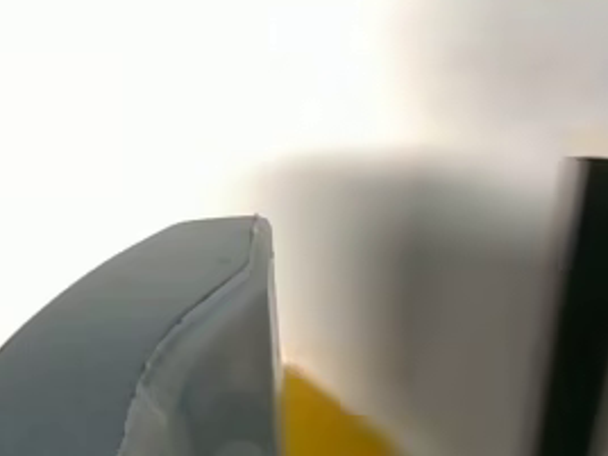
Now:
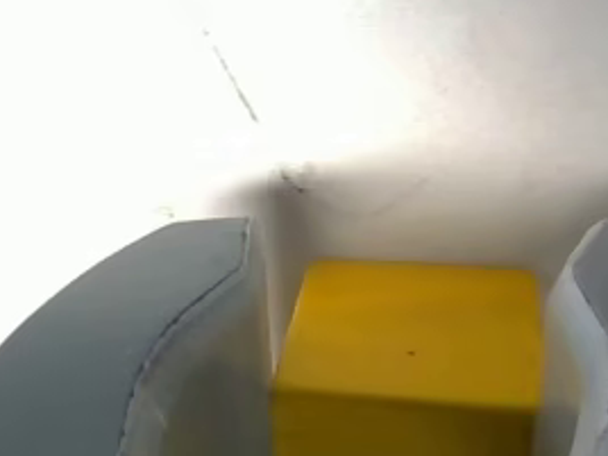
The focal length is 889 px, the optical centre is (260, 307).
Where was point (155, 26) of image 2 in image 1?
[186, 191]
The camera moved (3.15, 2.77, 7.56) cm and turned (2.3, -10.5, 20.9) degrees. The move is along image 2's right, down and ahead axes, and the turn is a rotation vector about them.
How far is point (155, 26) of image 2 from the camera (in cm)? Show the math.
Match in image 1: (186, 191)
Lens distortion: small
Without the rotation = (186, 191) rotated by (-2.3, 10.5, -20.9) degrees = (316, 231)
Disparity in y = 231 - 26 = 205 px
Pixels from centre = 231 - 307 = -76 px
Depth = (focal length * move down - pixels from centre * move ahead) / disparity = (889 * 2.77 - (-76) * 7.56) / 205 = (2462.53 - (-574.56)) / 205 = 3037.09 / 205 = 14.8 cm
